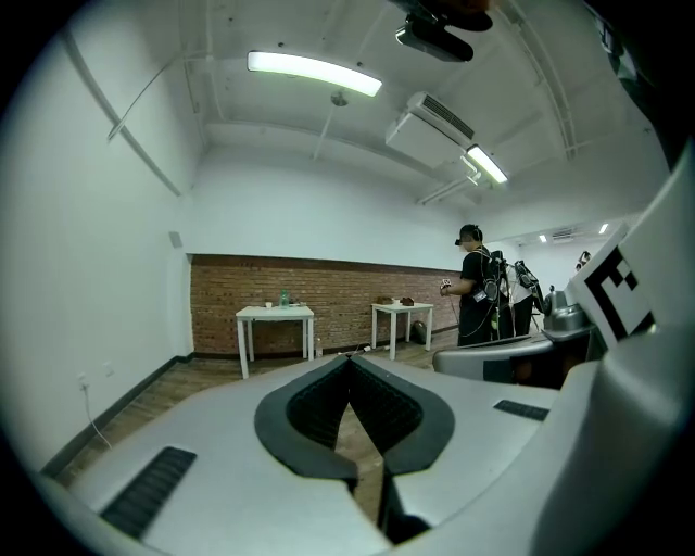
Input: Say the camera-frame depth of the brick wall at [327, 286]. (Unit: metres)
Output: around 2.41 metres
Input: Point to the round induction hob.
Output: I can't spot any round induction hob.
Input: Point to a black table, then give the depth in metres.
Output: I don't see a black table.
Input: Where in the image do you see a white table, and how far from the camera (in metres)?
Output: [274, 314], 1.61 metres
